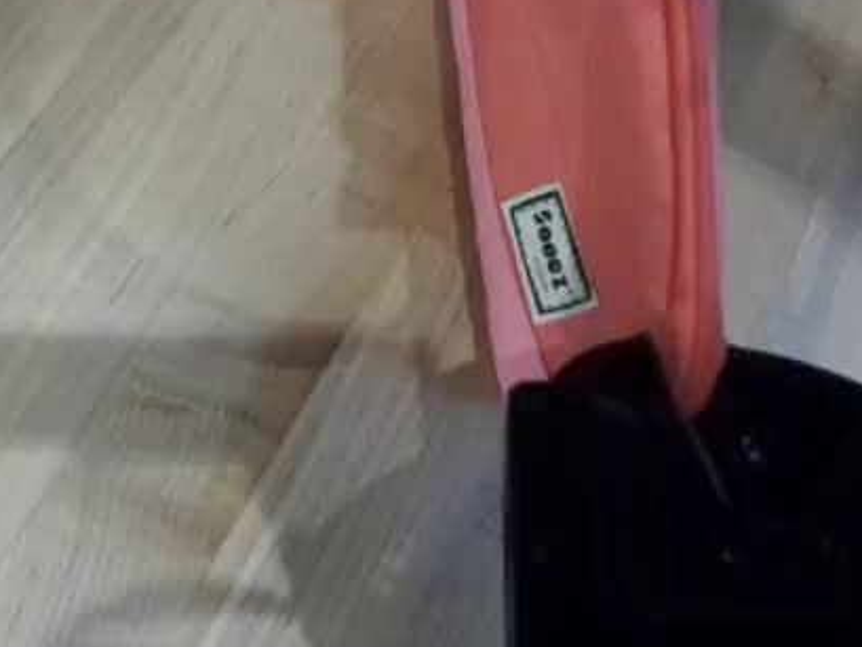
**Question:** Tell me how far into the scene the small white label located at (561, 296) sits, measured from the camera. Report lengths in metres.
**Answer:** Approx. 0.199 metres

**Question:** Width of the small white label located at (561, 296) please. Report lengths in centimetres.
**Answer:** Approx. 1.6 centimetres

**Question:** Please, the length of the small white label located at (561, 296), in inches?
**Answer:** Approx. 1.3 inches

